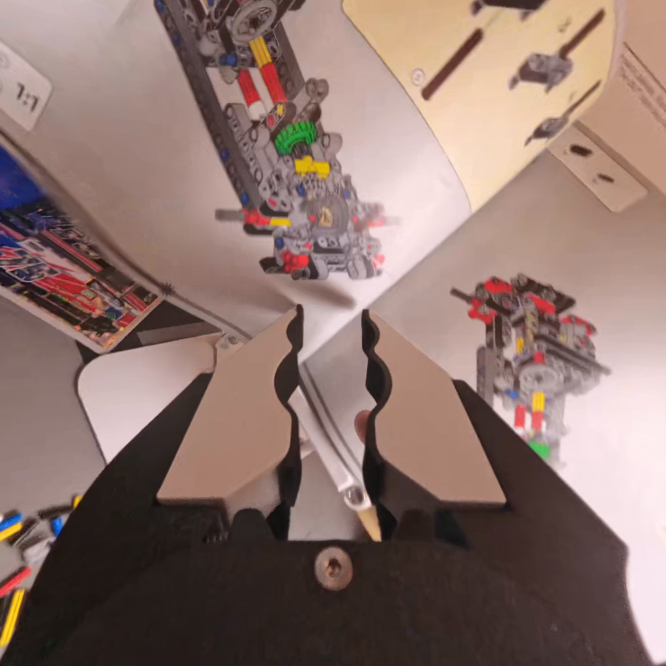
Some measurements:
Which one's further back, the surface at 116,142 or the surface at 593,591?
The surface at 116,142.
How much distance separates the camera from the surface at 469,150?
Approximately 138 mm.
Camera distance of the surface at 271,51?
Approximately 112 mm.
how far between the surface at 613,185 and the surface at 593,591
Approximately 180 mm.
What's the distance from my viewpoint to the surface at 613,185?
Approximately 156 mm.
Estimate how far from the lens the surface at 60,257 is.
Approximately 306 mm.
